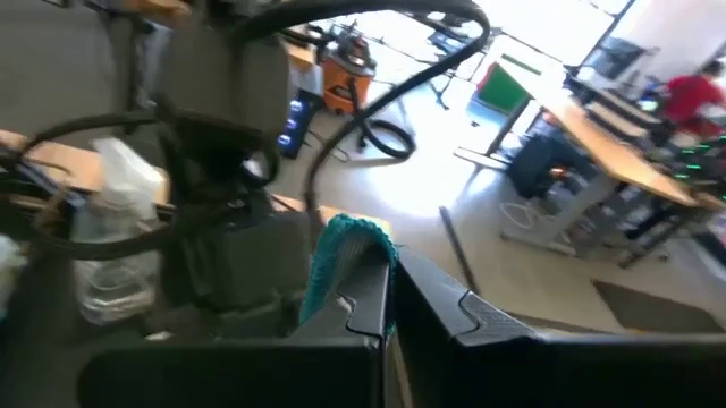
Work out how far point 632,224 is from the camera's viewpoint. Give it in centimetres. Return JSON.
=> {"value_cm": 334.0}
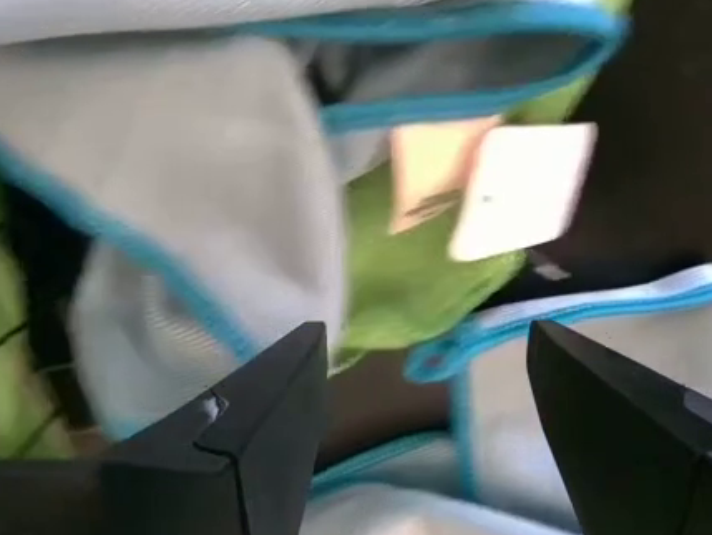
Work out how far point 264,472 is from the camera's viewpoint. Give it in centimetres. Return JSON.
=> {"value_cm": 6.8}
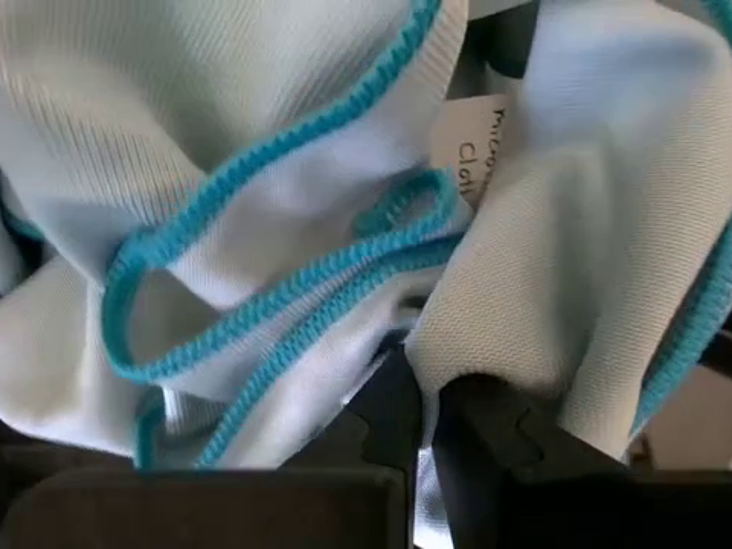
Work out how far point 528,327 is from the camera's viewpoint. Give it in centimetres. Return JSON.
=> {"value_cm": 9.1}
